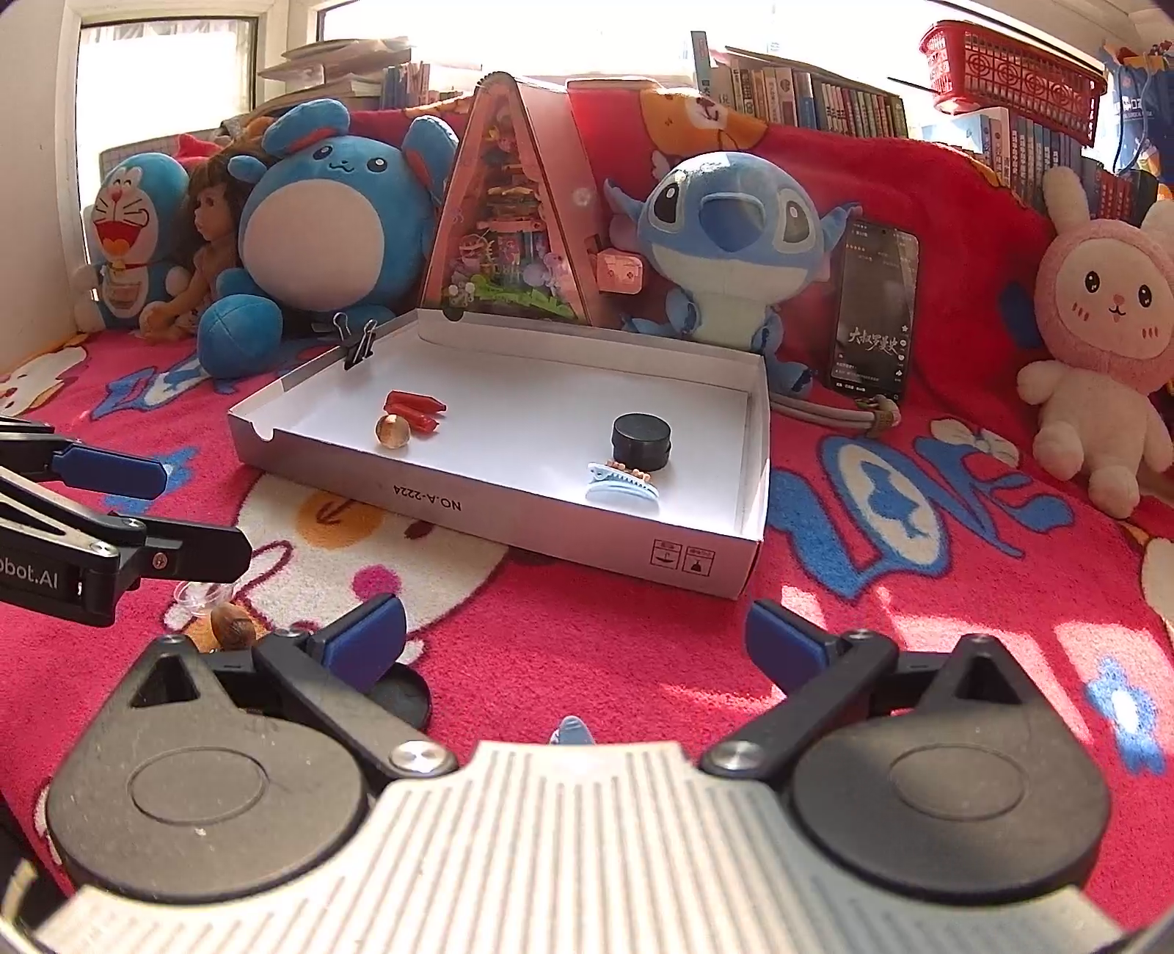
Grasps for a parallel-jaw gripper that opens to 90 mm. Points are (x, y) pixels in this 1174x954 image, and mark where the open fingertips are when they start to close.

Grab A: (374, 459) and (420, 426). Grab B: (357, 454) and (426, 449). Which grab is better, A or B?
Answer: A

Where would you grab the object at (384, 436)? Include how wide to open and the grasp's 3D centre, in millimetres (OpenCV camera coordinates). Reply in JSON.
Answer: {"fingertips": [[360, 443], [428, 440]], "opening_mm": 42, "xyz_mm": [-111, -15, 315]}

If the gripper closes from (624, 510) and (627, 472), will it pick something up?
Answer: Yes

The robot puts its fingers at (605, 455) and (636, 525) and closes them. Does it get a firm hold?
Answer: No

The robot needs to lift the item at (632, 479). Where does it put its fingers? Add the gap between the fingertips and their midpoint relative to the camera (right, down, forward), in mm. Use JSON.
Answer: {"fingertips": [[568, 481], [676, 499]], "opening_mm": 58, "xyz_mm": [22, 12, 288]}

